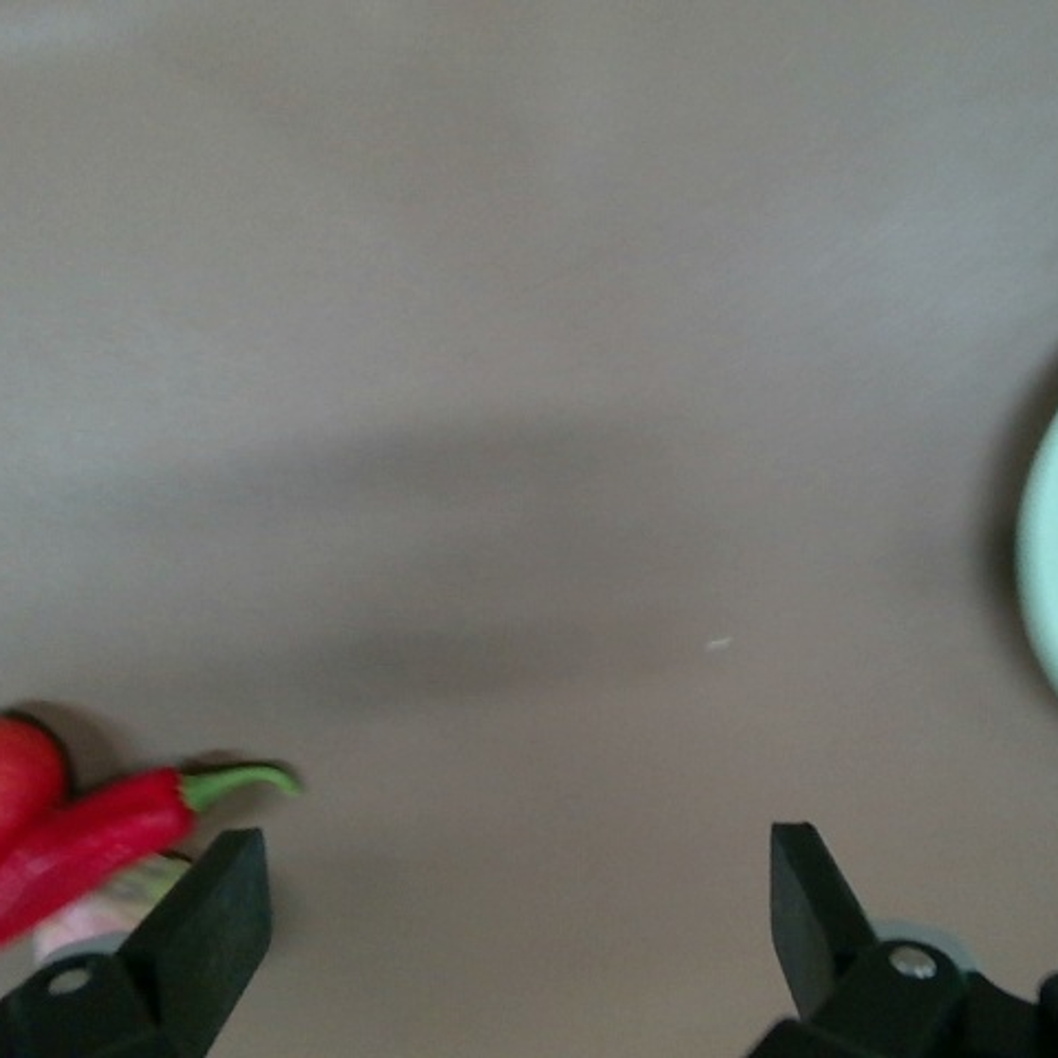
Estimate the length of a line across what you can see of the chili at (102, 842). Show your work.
Physical span ≈ 3.6 cm
Edge pixels: (80, 800), (116, 869)
Span in pixels = sqrt((116 - 80)^2 + (869 - 800)^2) = 78 px
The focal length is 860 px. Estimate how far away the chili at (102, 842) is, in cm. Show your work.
Distance = focal length * physical span / span in pixels = 860 * 3.6 / 78 = 39.7 cm
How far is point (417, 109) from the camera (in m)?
0.362
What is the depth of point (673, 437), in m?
0.374
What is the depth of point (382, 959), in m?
0.438
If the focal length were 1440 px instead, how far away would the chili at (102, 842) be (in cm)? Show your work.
Distance = focal length * physical span / span in pixels = 1440 * 3.6 / 78 = 66.5 cm
